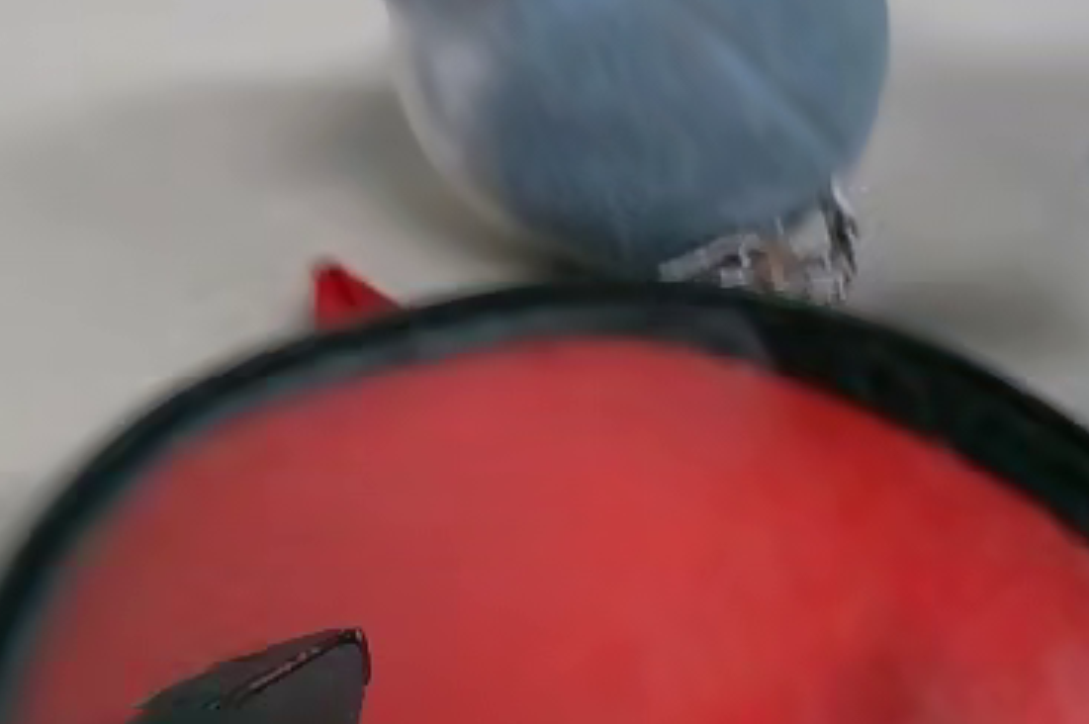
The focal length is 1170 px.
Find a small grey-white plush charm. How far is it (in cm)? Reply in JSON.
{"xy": [636, 1], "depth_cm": 16.8}
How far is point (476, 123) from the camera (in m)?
0.18
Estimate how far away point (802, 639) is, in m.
0.14
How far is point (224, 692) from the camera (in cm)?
8.0
